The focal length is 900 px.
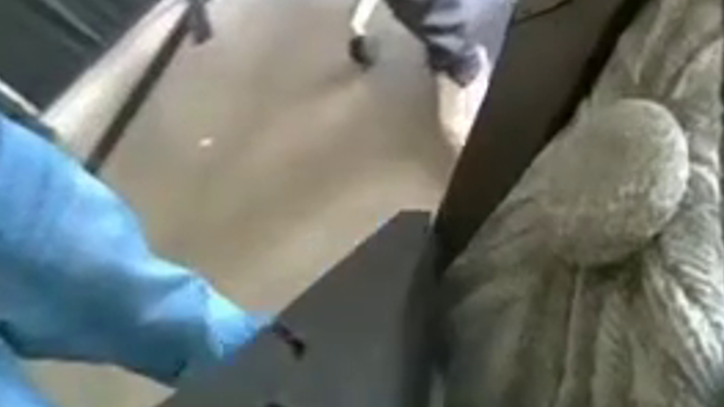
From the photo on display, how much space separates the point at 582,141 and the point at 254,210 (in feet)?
5.914

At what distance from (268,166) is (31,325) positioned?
1.037m

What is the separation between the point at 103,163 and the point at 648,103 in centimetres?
222.4

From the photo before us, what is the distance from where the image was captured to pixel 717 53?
0.093 metres

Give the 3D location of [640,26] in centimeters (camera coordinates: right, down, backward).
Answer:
(3.2, -2.1, -9.9)

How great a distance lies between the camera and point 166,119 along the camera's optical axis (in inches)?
86.59

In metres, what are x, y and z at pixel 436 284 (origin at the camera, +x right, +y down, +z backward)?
(0.009, 0.009, -0.102)

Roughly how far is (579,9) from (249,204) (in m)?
1.815

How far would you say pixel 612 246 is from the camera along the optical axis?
0.083 metres

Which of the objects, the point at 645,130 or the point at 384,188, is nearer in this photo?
the point at 645,130

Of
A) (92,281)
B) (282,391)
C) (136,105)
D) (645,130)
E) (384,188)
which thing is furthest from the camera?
(136,105)

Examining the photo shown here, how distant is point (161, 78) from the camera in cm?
230.8

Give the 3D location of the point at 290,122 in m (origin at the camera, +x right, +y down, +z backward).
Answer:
(-0.151, -0.182, -1.975)

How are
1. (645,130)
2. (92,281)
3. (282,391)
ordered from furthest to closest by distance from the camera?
(92,281)
(645,130)
(282,391)

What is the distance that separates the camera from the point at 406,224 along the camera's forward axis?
0.100 meters

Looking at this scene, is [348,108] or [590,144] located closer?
[590,144]

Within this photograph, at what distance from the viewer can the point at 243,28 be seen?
225.7cm

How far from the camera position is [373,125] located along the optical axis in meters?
1.844

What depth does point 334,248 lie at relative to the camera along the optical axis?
1719 mm

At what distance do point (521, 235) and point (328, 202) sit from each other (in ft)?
5.581

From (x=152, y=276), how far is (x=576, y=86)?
0.932 m

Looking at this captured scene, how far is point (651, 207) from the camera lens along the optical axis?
0.270 ft

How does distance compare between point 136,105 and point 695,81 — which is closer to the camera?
point 695,81
